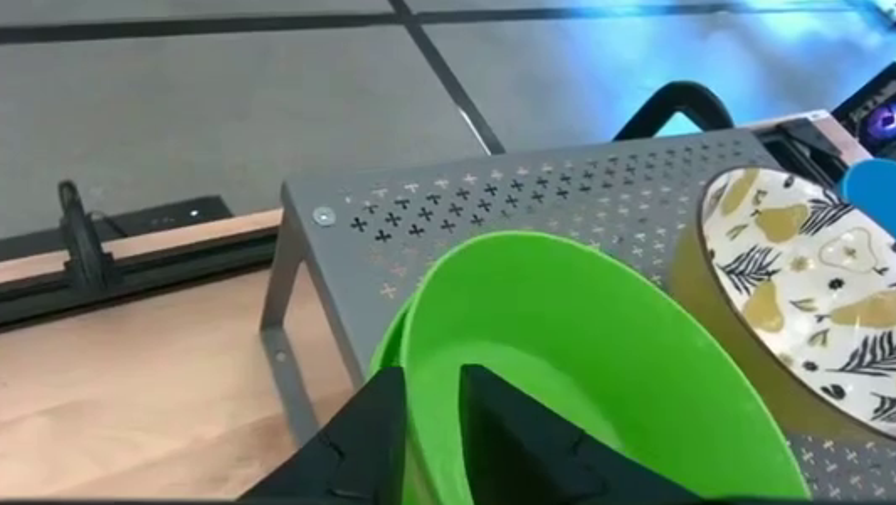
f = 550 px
Is the white floral mini bowl seen at column 784, row 253 still farther away than 34 centimeters along the line the tool tip is pointing? (Y/N)

N

State the lateral offset of the green mini bowl seen at column 530, row 308 with respect to the gripper tips. (in cm)

right by 3.7

To grab the white floral mini bowl seen at column 784, row 253, do I steer left or right?

right

